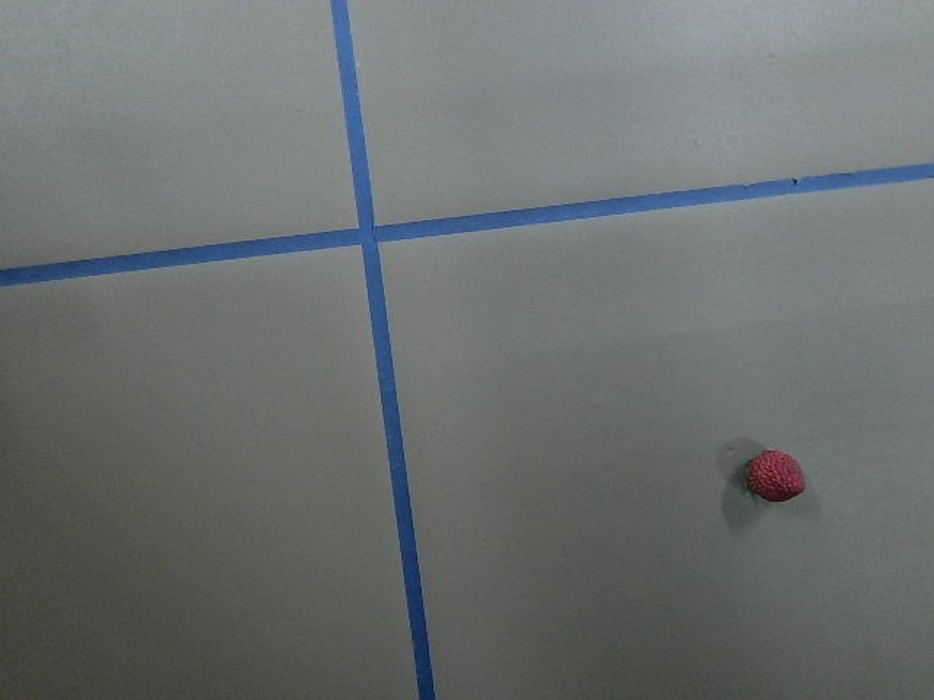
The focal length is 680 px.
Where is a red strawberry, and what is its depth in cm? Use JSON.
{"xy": [774, 474], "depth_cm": 39.9}
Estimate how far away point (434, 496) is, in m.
0.416
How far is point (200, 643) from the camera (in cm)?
41.2
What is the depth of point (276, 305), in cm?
40.9
